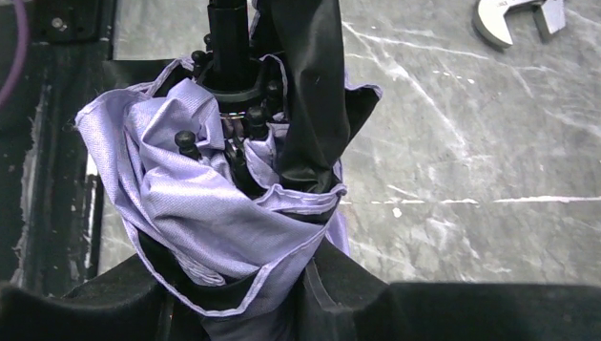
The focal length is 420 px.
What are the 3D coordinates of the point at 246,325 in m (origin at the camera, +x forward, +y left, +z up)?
(0.098, 0.013, -0.037)

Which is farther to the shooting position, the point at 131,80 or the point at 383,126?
the point at 383,126

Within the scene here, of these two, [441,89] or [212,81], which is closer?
[212,81]

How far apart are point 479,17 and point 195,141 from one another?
34.5cm

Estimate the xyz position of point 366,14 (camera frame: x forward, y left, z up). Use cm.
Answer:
(37.6, -5.9, 14.1)

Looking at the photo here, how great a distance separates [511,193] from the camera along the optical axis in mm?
340

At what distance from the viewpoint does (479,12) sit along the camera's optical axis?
0.354 meters

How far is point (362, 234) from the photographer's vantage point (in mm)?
342

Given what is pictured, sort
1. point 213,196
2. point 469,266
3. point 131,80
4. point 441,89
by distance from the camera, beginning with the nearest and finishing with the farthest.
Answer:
point 213,196, point 131,80, point 469,266, point 441,89

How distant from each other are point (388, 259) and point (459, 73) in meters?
0.168

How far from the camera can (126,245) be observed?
354 millimetres

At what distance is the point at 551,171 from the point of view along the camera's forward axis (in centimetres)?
34.1

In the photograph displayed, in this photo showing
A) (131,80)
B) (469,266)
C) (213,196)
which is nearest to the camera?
(213,196)

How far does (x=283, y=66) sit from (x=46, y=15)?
0.415 m

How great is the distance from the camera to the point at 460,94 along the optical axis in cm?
35.7

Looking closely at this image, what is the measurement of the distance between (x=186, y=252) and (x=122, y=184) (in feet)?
0.059

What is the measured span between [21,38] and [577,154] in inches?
19.74

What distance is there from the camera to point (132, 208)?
77 millimetres

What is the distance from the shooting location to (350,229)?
0.344m

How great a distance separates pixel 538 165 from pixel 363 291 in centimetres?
32.1

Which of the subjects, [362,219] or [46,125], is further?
[46,125]

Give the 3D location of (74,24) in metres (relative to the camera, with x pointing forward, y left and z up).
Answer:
(0.387, 0.222, 0.144)

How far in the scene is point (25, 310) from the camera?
4.0 centimetres
